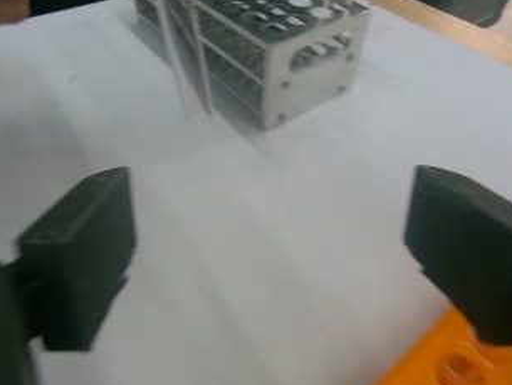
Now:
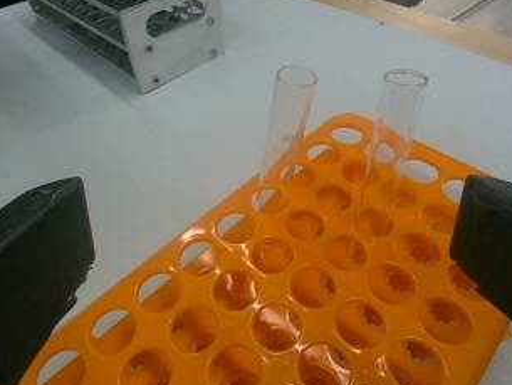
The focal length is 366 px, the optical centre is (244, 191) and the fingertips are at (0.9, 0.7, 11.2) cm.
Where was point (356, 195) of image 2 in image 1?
out of view
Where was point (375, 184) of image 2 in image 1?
out of view
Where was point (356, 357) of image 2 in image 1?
out of view
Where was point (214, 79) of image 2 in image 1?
[342, 123]
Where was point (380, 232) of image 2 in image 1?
out of view
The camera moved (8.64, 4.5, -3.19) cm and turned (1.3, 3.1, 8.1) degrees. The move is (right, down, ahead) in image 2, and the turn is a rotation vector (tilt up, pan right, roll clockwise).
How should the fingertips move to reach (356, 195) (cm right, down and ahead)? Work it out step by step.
Match in image 1: out of view, so can't triangulate
Depth by eye ~ 17.9 cm
Right of the camera = (x - centre x) * depth / focal length = (356 - 244) * 17.9 / 366 = 5.5 cm
Down from the camera = (y - centre y) * depth / focal length = (195 - 191) * 17.9 / 366 = 0.2 cm
Offset = (right, down, depth) - fingertips = (5.5, 0.2, 17.9) - (0.9, 0.7, 11.2) = (4.6, -0.5, 6.7) cm
If I closed now, would that point be between the fingertips? no
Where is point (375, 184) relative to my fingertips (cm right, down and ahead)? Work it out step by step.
Match in image 1: out of view, so can't triangulate
Depth by eye ~ 15.4 cm
Right of the camera = (x - centre x) * depth / focal length = (375 - 244) * 15.4 / 366 = 5.5 cm
Down from the camera = (y - centre y) * depth / focal length = (184 - 191) * 15.4 / 366 = -0.3 cm
Offset = (right, down, depth) - fingertips = (5.5, -0.3, 15.4) - (0.9, 0.7, 11.2) = (4.6, -1.0, 4.2) cm
If I closed now, would that point be between the fingertips? no
